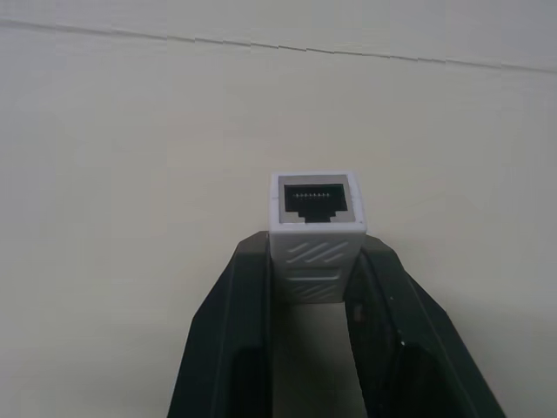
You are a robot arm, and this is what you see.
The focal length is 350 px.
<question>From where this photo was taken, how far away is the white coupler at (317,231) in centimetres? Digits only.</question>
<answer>7.2</answer>
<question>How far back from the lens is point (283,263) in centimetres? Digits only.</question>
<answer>7.9</answer>
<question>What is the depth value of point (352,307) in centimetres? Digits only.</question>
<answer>8.0</answer>
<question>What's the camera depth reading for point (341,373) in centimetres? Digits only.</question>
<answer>8.2</answer>
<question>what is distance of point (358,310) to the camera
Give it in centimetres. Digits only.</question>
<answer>7.5</answer>
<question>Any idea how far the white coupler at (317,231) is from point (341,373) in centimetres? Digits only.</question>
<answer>3.7</answer>
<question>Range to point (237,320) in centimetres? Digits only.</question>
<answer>6.2</answer>
